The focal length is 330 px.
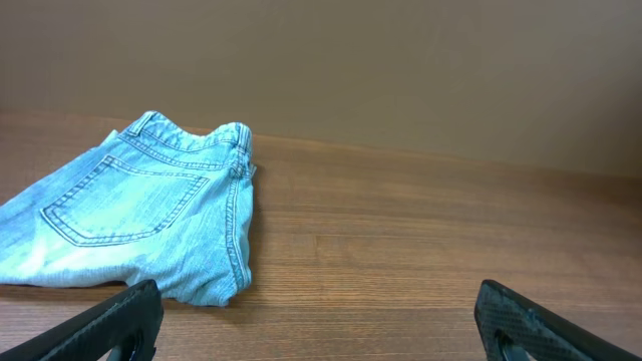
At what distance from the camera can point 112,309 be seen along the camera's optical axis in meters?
0.074

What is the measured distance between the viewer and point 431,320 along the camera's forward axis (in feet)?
1.026

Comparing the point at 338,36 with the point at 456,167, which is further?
the point at 456,167

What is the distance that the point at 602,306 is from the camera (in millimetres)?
374

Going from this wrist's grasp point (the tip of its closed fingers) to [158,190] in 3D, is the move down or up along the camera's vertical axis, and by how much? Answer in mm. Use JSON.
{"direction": "up", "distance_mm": 24}

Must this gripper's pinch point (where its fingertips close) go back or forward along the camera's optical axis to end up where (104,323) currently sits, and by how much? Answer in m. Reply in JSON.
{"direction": "back", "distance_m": 0.024}

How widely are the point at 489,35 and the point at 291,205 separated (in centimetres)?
45.0

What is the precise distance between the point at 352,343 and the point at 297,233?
0.477 ft

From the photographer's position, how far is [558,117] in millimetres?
662

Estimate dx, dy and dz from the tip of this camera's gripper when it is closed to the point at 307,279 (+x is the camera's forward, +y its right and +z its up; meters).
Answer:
(0.233, -0.014, -0.065)

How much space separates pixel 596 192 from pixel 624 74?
0.234m

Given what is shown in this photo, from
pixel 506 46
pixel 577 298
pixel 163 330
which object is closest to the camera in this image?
pixel 163 330

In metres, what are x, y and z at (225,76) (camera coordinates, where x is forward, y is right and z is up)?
(0.535, -0.159, 0.173)

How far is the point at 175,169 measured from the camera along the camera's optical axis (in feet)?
1.289

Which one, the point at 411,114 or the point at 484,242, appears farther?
the point at 411,114

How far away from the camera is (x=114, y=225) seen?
0.309m

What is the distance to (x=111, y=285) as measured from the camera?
279 mm

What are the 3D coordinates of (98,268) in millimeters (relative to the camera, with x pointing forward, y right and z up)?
(253, -175, -68)

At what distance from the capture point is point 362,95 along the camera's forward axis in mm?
585

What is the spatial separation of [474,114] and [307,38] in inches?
14.03

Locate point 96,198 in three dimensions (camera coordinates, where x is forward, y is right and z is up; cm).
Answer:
(33.8, -23.6, -1.7)

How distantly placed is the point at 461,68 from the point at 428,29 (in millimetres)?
99

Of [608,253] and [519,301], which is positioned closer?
[519,301]

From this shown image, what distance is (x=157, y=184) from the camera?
36.8 centimetres

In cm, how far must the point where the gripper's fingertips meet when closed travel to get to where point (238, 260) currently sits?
19.8

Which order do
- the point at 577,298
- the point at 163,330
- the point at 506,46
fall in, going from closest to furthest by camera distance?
the point at 163,330 < the point at 577,298 < the point at 506,46

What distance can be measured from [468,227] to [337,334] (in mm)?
278
